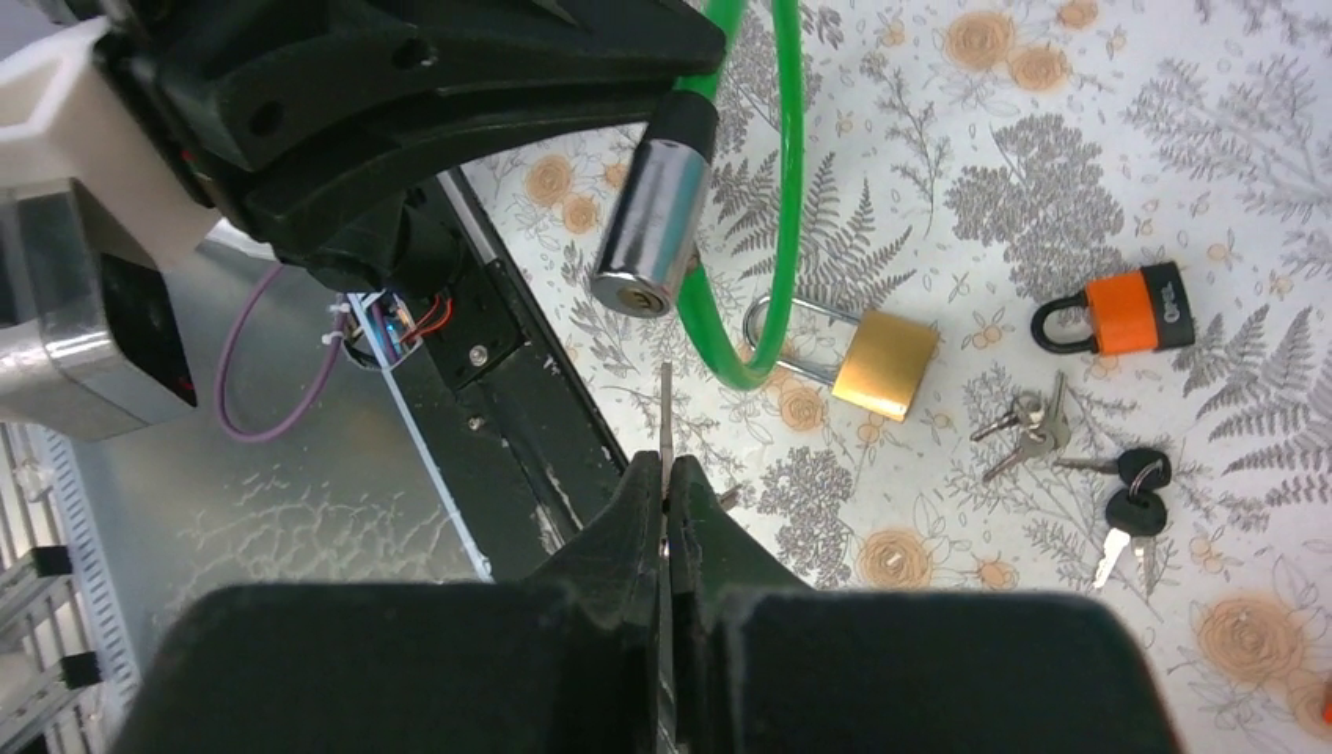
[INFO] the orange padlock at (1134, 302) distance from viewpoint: 35.3 cm
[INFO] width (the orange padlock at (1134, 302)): 4.1 cm
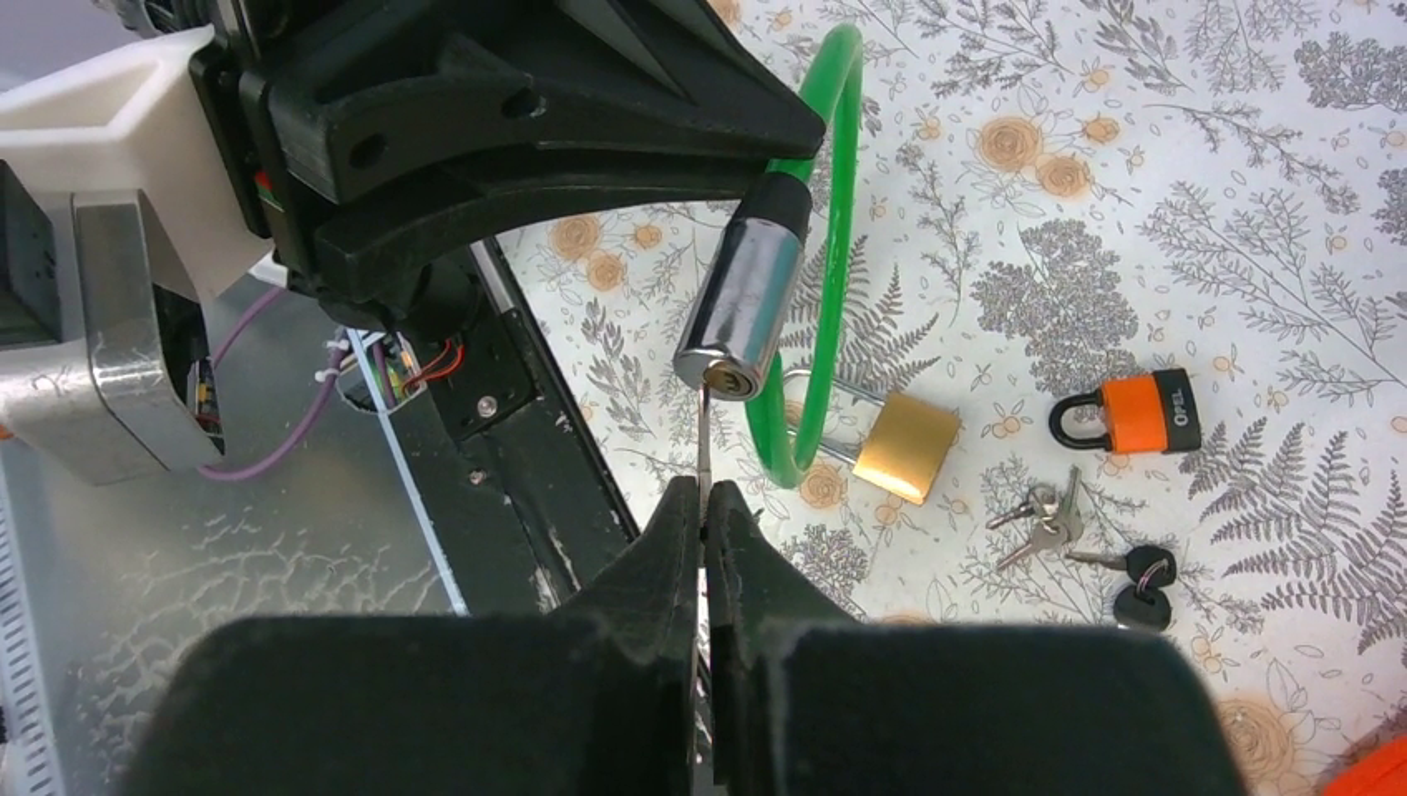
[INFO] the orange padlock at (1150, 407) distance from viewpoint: 38.9 cm
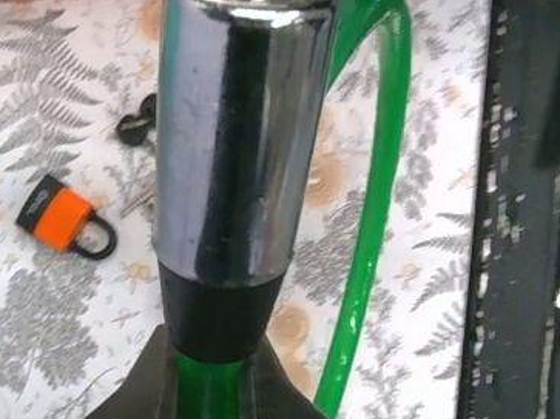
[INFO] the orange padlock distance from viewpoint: 47.9 cm
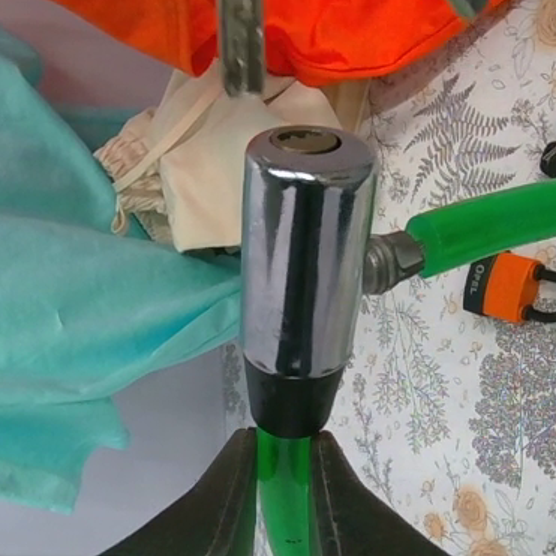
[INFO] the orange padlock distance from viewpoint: 41.5 cm
